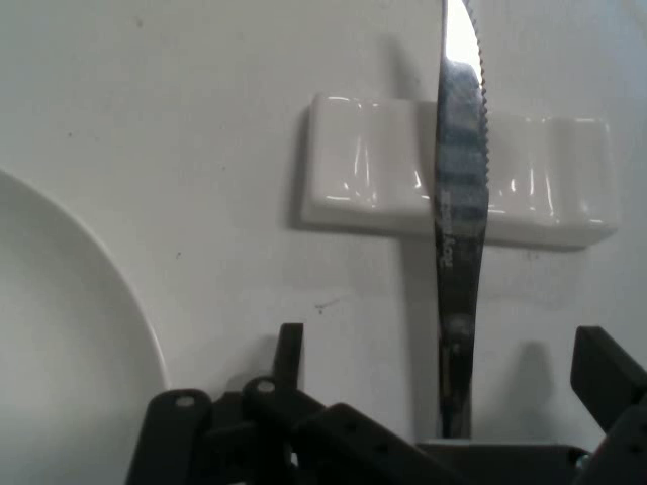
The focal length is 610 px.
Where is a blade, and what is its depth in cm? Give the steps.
Location: (461, 196)
Edge pixels: (435, 218), (486, 218)
Apparent span = 486 - 435 = 51 px
True span ≈ 1.6 cm
Distance from the camera = focal length * true span / apparent span = 610 * 1.6 / 51 = 19.1 cm
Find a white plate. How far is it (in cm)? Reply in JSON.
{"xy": [82, 373], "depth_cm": 18.4}
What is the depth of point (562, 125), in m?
0.209
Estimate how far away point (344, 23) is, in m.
0.225
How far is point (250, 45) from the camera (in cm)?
21.9
